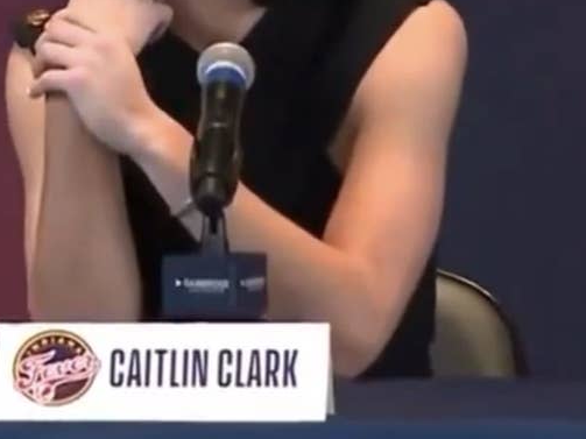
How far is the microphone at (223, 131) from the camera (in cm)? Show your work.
Edges: (225, 42), (214, 217)
True span parallel to the image plane ~ 15.0 cm
Span in pixels = sqrt((225 - 214)**2 + (217 - 42)**2) = 175 px
Focal length ~ 12250 px
Distance from the camera = focal length * true span / span in pixels = 12250 * 15.0 / 175 = 1050.0 cm
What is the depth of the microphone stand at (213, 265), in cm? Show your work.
Edges: (208, 202), (208, 321)
True span parallel to the image plane ~ 10.2 cm
Span in pixels = 321 - 202 = 119 px
Distance from the camera = focal length * true span / span in pixels = 12250 * 10.2 / 119 = 1050.0 cm
